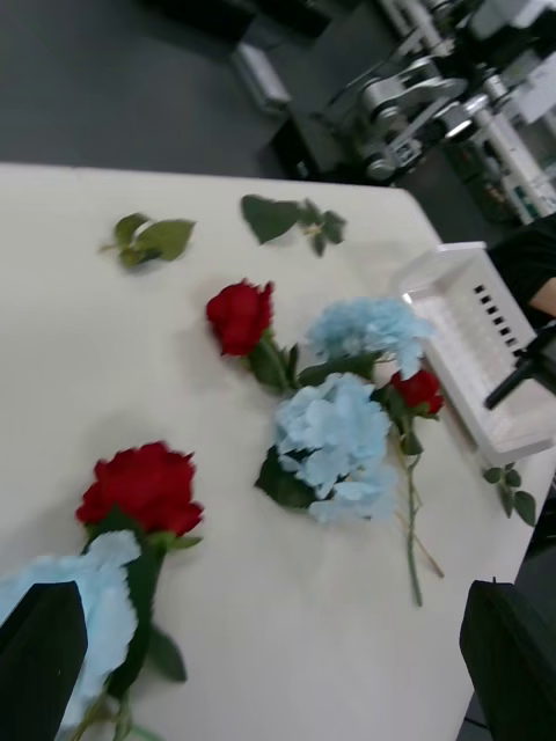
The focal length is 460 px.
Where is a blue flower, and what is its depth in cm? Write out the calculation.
Location: (356, 328)
Edges: (317, 319), (420, 344)
Size in the image = √((420 − 317)² + (344 − 319)²) = 106 px
Actual size ≈ 12.8 cm
Distance = focal length × actual size ÷ size in the image = 460 × 12.8 ÷ 106 = 55.5 cm
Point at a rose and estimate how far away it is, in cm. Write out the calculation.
Location: (155, 488)
Edges: (138, 521), (148, 445)
Size in the image = √((148 − 138)² + (521 − 445)²) = 77 px
Actual size ≈ 5.1 cm
Distance = focal length × actual size ÷ size in the image = 460 × 5.1 ÷ 77 = 30.5 cm
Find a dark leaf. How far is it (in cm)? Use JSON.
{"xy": [162, 652], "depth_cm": 32.9}
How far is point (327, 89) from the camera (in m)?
3.280
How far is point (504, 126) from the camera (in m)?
2.895
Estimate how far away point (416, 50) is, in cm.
394.3
